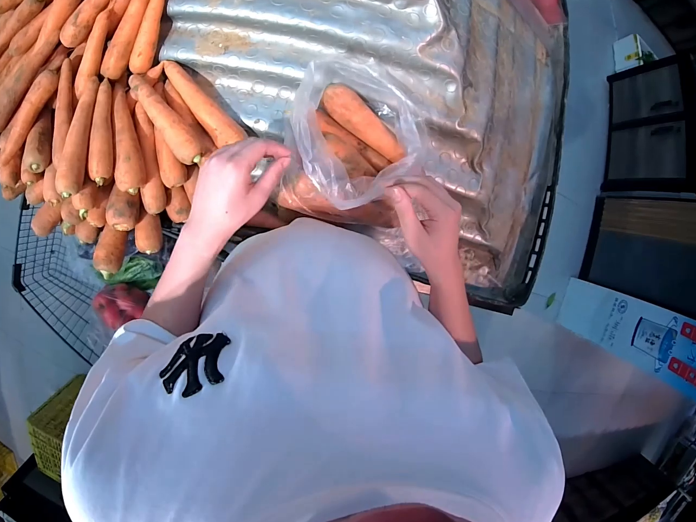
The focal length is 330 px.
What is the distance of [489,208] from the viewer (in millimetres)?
602

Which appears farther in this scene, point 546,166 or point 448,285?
point 546,166

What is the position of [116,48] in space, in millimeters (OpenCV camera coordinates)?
(-349, -336, 345)

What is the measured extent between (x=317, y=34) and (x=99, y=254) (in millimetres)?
487

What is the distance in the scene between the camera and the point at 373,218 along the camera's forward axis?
1.771 feet

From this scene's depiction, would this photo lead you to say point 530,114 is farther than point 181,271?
Yes

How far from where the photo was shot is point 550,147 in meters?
0.652

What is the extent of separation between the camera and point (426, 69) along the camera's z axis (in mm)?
445

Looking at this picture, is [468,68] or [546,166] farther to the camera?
[546,166]

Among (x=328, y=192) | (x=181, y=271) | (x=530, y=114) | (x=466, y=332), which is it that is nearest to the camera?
(x=181, y=271)

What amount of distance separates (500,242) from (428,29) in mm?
438

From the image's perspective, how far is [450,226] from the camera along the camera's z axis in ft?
1.178

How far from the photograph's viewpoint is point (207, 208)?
32.6cm

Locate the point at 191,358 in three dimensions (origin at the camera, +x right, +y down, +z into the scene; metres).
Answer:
(-0.113, 0.073, 0.218)

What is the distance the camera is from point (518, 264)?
0.708m

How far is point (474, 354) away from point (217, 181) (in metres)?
0.412

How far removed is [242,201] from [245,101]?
0.258 m

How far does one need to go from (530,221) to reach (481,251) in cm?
15.4

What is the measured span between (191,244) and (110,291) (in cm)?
81.8

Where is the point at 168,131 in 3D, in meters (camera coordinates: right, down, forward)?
(-0.259, -0.192, 0.412)

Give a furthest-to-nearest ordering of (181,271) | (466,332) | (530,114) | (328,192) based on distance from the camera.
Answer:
(530,114)
(466,332)
(328,192)
(181,271)

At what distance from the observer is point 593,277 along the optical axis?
1.735 metres

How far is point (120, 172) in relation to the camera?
1.279 ft
